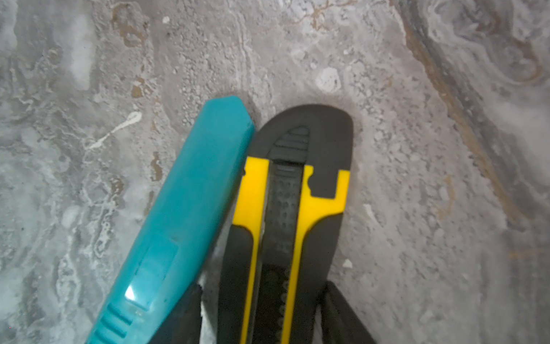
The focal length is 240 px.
From this vantage point, how far off is the teal plastic utility knife at (169, 246)?
[A] 129 millimeters [B] 89 millimeters [C] 186 millimeters [D] 62 millimeters
Answer: B
Can you estimate how far the teal plastic utility knife at (169, 246) is from the yellow-and-black utility knife at (289, 209)?
[A] 17 millimeters [B] 46 millimeters [C] 28 millimeters [D] 76 millimeters
Answer: B
Report the depth value at the yellow-and-black utility knife at (289, 209).
[A] 42 millimeters [B] 86 millimeters [C] 178 millimeters [D] 20 millimeters
Answer: B
